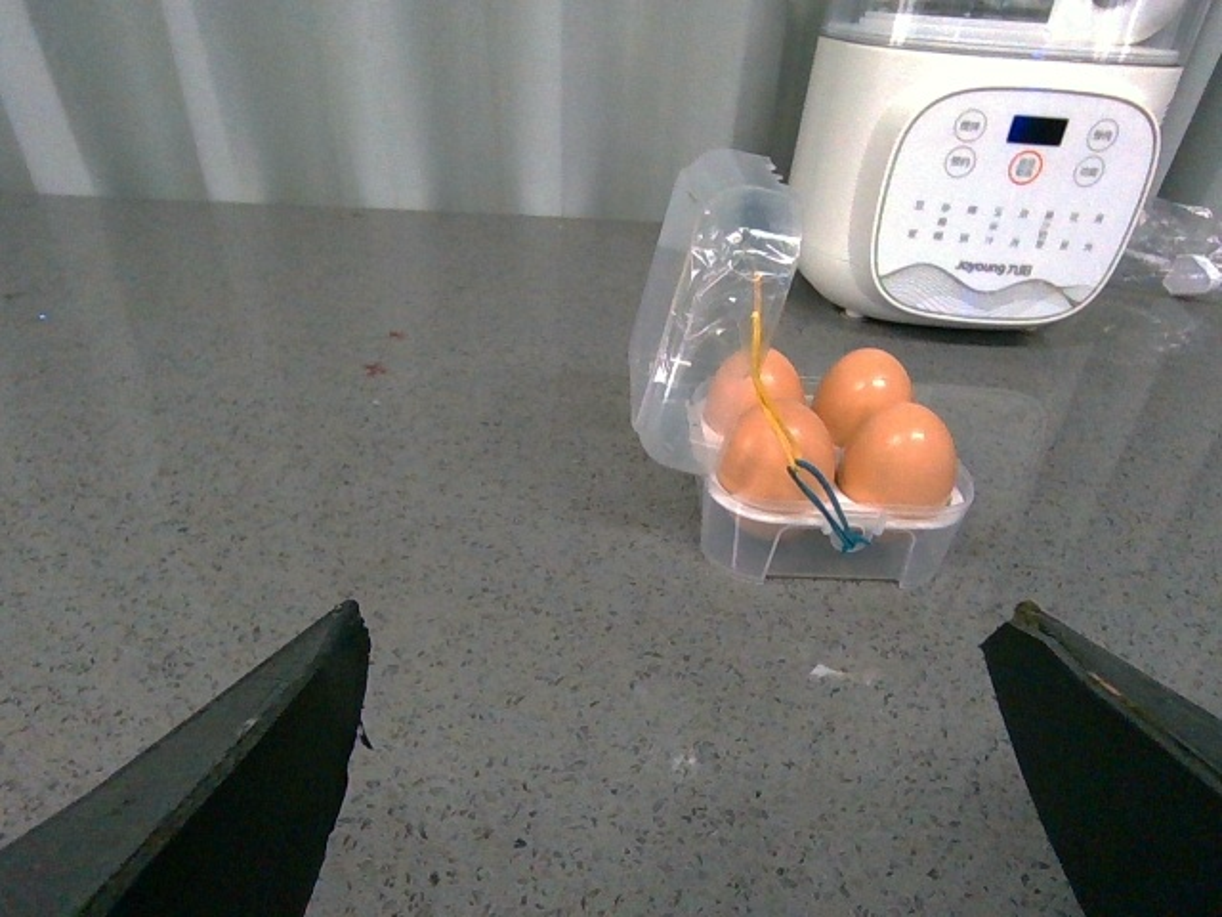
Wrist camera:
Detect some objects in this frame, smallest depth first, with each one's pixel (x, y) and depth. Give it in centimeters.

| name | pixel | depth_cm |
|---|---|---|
| brown egg | [904, 455] | 26.5 |
| brown egg | [753, 465] | 27.0 |
| brown egg | [863, 383] | 30.6 |
| white kitchen appliance | [959, 163] | 42.9 |
| clear plastic bag | [1177, 249] | 61.9 |

